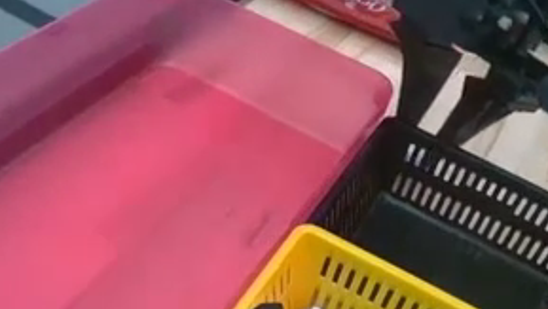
measured depth of the spot at (156, 57) (metres): 0.470
the spot at (365, 165) depth estimate (metres): 0.365
more remote of the spot at (154, 25) and the spot at (404, 42): spot at (154, 25)
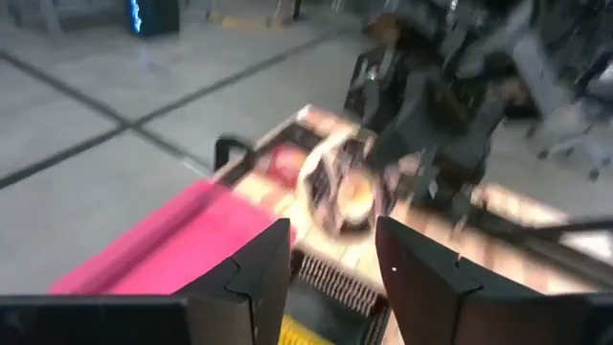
measured depth of the spot at (464, 283) (metres): 0.062
the spot at (520, 218) depth estimate (metres): 0.664
more remote of the spot at (25, 53) and the spot at (216, 149): spot at (25, 53)
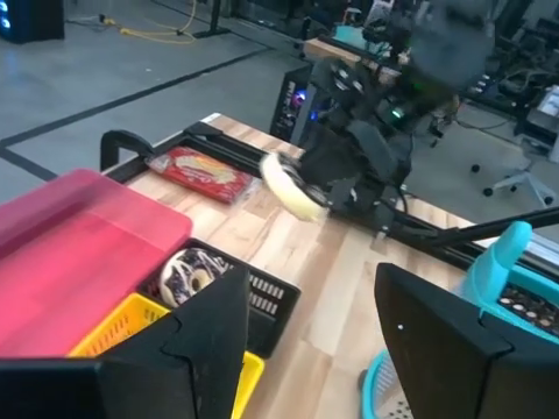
measured depth of the spot at (160, 61) (metres): 3.625
the spot at (519, 155) depth estimate (metres): 3.753
more remote of the spot at (261, 142) and the spot at (499, 144): spot at (499, 144)
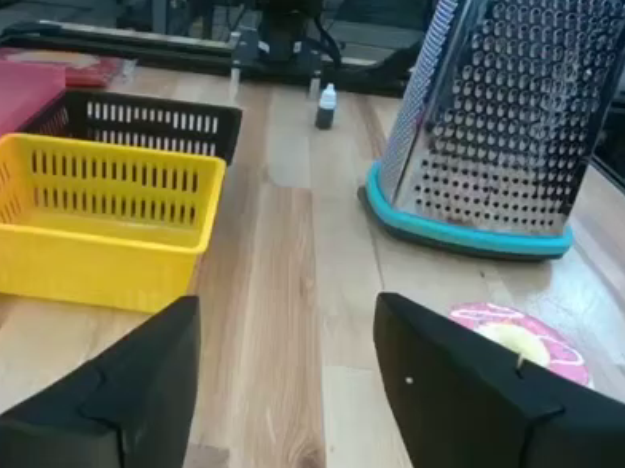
measured depth of the spot at (393, 102) (metres): 0.701
the spot at (569, 110) depth estimate (metres): 0.354
more remote of the spot at (330, 374) and the spot at (61, 78): spot at (61, 78)
